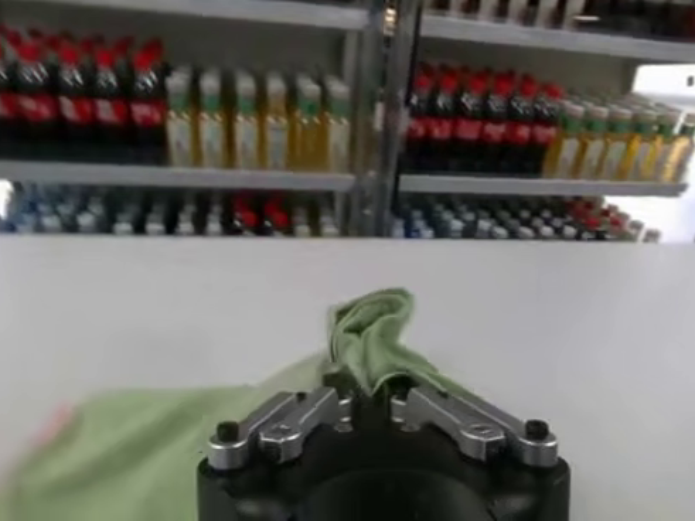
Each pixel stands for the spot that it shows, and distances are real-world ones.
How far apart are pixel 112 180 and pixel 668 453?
3.534ft

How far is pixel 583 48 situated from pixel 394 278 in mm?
946

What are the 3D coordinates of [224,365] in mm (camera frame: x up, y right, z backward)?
(-88, -103, -388)

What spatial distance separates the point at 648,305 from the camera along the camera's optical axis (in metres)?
0.555

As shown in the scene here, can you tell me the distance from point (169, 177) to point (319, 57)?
1.865 feet

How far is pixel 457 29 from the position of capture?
1.057 metres

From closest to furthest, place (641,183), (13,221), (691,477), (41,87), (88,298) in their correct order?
(691,477)
(88,298)
(41,87)
(13,221)
(641,183)

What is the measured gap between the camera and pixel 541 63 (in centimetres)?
146.8

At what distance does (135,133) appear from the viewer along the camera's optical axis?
1.025 metres

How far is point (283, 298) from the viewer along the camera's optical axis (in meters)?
0.486

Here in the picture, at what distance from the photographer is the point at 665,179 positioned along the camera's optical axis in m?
1.348

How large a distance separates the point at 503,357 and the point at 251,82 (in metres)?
0.860

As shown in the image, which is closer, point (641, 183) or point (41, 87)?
point (41, 87)

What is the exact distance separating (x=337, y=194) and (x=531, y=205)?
0.628m

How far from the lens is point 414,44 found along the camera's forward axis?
0.942 metres

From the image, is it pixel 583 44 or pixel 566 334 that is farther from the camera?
pixel 583 44

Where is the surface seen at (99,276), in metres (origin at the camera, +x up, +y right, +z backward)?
(-0.017, -0.262, -0.486)

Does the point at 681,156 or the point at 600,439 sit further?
the point at 681,156

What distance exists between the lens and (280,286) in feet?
1.658

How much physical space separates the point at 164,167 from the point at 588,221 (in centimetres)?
117.1

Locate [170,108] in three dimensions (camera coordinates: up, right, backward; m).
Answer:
(0.332, -0.388, -1.016)

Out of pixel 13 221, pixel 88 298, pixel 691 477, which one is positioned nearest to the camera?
pixel 691 477

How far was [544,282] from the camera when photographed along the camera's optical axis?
0.577 meters
